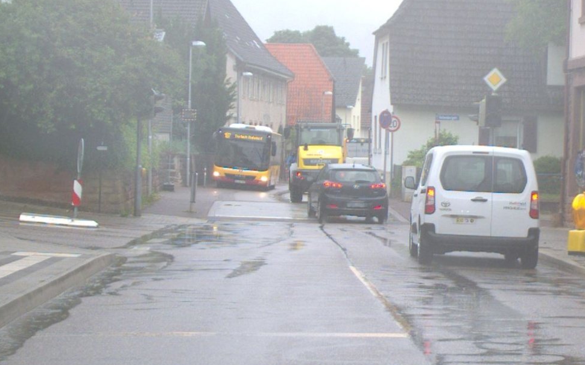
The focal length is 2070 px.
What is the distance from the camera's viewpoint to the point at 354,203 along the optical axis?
50675mm

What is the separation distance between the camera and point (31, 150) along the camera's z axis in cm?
4730

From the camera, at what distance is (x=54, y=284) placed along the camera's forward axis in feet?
72.0

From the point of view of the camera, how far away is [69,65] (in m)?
45.3

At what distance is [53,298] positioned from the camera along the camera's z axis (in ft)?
70.3

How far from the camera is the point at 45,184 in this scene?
4751cm

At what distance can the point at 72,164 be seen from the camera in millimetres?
47451

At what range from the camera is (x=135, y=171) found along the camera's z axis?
47655 mm

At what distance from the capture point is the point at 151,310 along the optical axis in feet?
67.5
